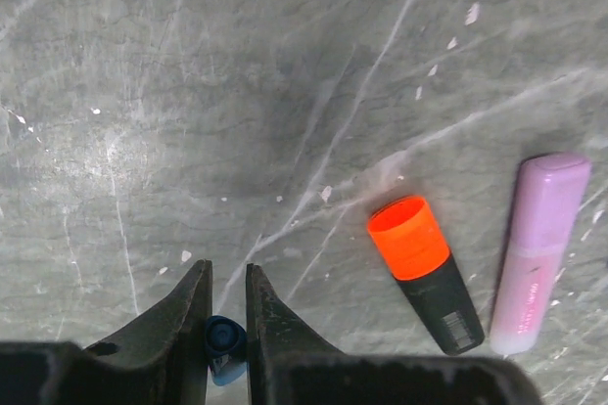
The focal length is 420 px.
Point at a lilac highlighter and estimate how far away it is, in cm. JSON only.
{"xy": [537, 251], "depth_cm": 18.5}
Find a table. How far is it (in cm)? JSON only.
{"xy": [80, 130], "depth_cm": 15.5}
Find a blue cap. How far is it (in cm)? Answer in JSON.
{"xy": [225, 348], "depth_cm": 11.7}
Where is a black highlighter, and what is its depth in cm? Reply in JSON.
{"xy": [444, 301], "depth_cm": 19.8}
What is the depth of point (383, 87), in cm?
15.7
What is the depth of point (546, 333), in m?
0.242
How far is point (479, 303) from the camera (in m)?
0.223
